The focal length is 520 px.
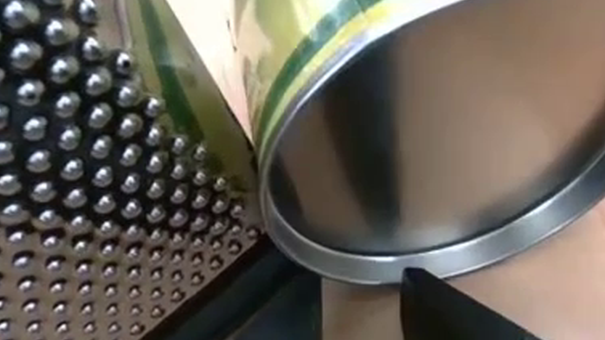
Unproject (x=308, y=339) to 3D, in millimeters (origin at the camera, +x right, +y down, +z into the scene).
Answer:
(1, 24, 73)

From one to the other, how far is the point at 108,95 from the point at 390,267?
6.6cm

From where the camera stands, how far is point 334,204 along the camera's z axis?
0.10 m

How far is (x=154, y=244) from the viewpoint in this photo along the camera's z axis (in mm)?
93

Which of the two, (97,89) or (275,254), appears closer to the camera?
(97,89)

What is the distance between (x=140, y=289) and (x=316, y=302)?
3.5cm

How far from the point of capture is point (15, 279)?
80 millimetres

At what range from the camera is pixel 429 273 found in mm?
99

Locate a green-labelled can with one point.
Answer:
(453,97)

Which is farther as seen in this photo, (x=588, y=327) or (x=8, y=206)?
(x=588, y=327)

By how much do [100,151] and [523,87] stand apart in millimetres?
70

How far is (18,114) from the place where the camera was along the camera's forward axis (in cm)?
6.9

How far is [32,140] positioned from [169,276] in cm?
4.0

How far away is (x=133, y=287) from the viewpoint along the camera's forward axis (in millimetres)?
97

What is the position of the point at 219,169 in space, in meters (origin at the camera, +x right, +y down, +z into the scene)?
(-0.015, 0.000, 0.095)

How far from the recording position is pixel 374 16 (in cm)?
6.9

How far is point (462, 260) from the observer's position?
109mm

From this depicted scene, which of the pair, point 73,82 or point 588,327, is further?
point 588,327
